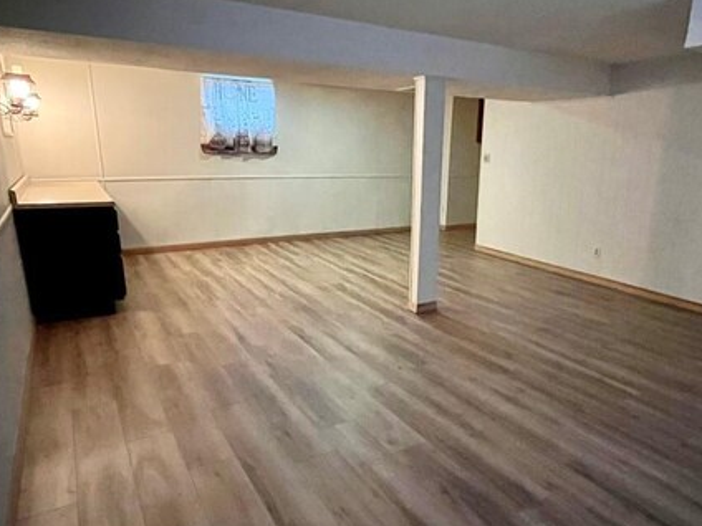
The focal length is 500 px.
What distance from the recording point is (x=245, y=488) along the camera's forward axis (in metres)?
2.10

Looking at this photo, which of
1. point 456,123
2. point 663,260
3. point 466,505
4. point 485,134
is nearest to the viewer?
point 466,505

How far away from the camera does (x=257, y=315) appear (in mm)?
4295

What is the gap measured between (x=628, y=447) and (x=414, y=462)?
1.06 m

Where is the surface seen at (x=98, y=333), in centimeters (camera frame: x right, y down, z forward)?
(-185, 53, 392)

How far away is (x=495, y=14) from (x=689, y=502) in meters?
2.94

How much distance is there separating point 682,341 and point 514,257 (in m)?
2.86

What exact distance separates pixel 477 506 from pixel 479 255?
16.7ft

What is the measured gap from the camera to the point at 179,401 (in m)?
2.86

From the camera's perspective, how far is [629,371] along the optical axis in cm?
315

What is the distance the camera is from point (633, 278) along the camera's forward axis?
4968 millimetres

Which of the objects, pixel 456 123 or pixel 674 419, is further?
pixel 456 123

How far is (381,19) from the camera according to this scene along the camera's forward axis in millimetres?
3495

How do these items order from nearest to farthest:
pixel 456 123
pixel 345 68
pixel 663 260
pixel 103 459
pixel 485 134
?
pixel 103 459 → pixel 345 68 → pixel 663 260 → pixel 485 134 → pixel 456 123

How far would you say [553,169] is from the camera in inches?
225

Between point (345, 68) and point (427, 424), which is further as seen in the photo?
point (345, 68)

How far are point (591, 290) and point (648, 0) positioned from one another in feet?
10.2

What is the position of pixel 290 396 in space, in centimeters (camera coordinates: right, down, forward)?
(-33, 77, 289)

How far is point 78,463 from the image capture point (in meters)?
2.32

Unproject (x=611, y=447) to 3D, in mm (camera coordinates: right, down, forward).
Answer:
(1277, 901, 2299)

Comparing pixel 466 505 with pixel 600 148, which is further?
pixel 600 148

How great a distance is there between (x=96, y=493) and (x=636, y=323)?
13.3 feet

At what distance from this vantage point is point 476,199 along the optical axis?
9.03m
